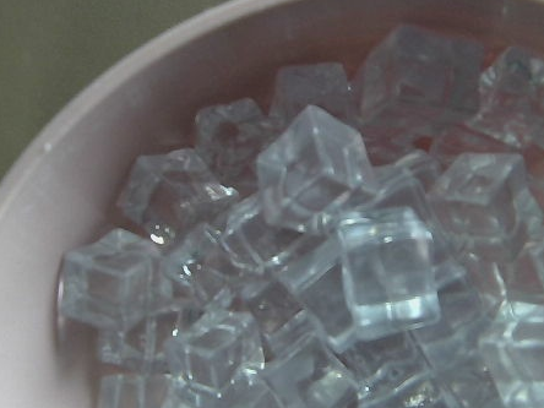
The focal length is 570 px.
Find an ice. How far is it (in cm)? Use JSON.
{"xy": [172, 192], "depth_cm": 16.2}
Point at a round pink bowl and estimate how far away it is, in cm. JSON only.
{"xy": [11, 389], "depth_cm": 14.0}
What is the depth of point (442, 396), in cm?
16.3
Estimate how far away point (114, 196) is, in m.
0.161
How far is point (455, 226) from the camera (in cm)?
15.4
